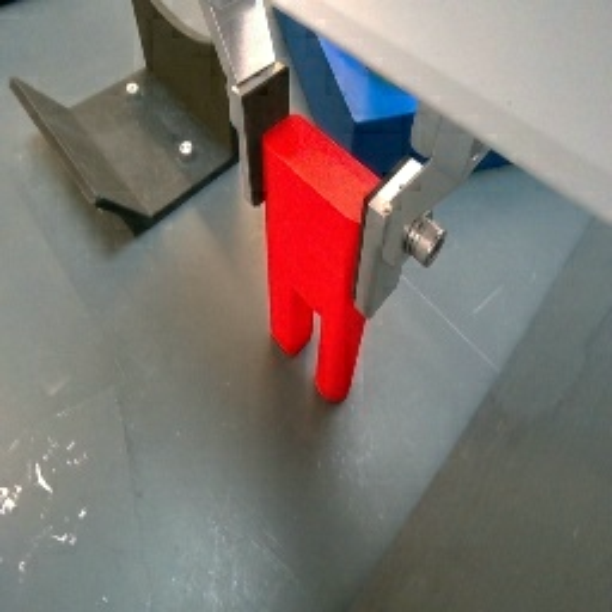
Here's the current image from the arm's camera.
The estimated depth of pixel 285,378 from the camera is 209 mm.
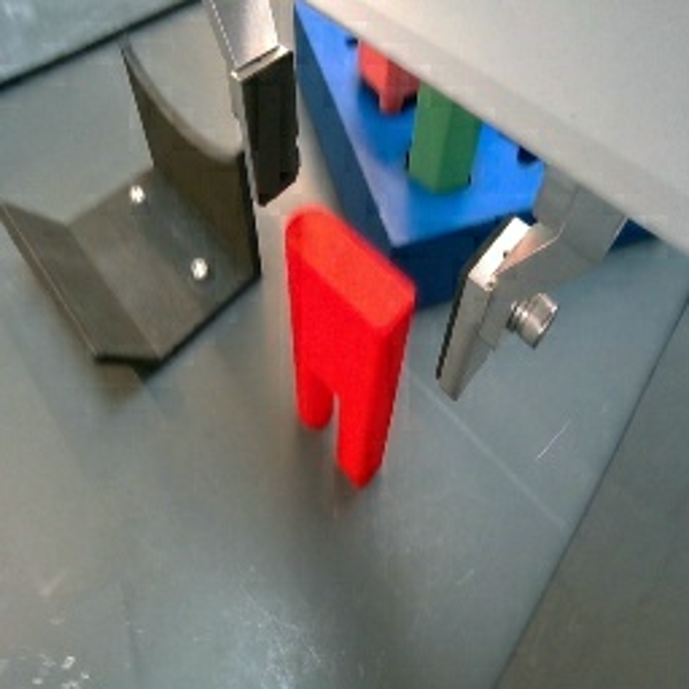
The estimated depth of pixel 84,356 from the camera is 248 mm.
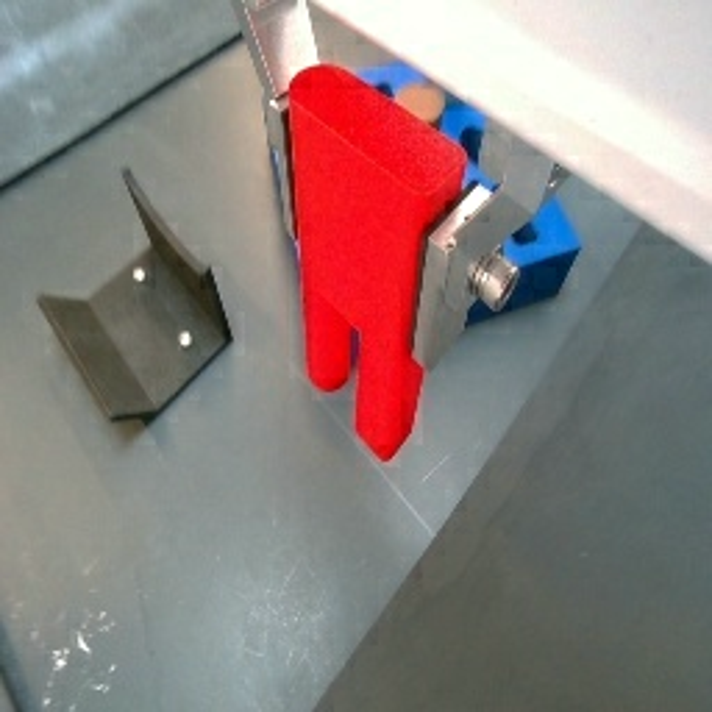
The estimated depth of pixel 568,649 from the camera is 202 mm.
